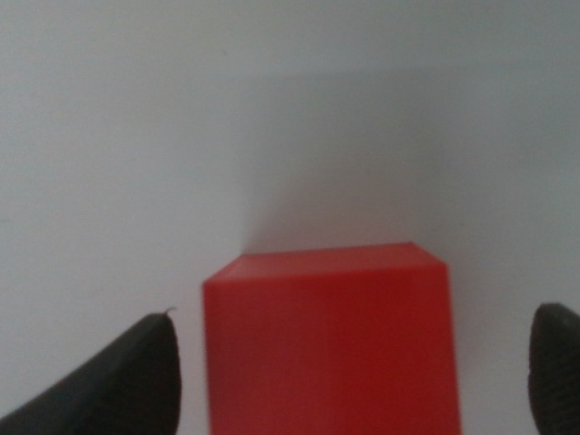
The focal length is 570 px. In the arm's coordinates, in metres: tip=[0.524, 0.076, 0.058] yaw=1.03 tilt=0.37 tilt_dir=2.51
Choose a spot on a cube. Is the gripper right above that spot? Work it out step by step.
Cube: pixel (327, 346)
Going straight down, the gripper lands at: (356, 343)
Gap right in the image ~ -0.007 m
Gap up in the image ~ -0.001 m
Image right, in the arm's axes = (cos(yaw), sin(yaw)) = (cos(1.03), sin(1.03)) = (0.515, 0.857)
Image up, in the arm's axes = (-sin(yaw), cos(yaw)) = (-0.857, 0.515)
Move = gap right * image right + gap up * image up = -0.007 * (0.515, 0.857) + (-0.001) * (-0.857, 0.515) = (-0.003, -0.007) m
New position = tip + move = (0.524, 0.076) + (-0.003, -0.007) = (0.521, 0.069) m
Distance to move = sqrt((-0.003)**2 + (-0.007)**2) = 0.008 m
Lined up (within 0.02 m)? 0.008 < 0.02, so yes
